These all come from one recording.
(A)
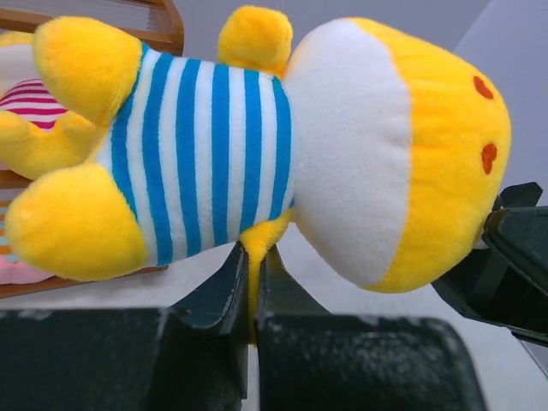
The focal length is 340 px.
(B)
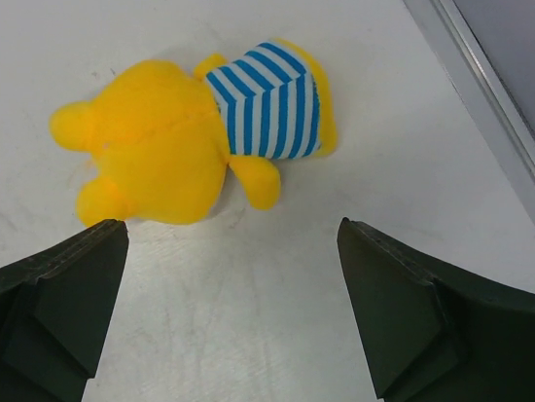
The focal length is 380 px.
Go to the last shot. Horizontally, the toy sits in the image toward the left.
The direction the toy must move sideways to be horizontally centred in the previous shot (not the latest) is left.
